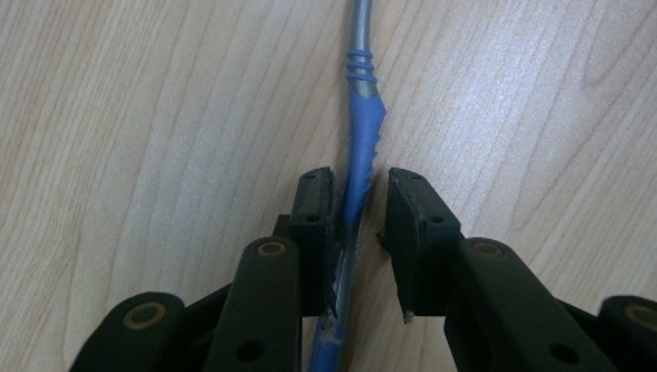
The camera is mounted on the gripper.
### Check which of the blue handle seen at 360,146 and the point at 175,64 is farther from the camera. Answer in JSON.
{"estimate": "point at 175,64"}

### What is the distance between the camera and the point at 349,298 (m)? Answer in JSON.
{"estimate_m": 0.106}

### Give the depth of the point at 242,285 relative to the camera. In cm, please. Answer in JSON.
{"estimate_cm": 6.1}

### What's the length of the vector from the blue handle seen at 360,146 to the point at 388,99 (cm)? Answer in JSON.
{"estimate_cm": 2.8}

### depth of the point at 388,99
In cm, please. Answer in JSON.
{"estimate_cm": 10.7}

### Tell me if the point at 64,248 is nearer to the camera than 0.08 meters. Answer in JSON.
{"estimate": false}

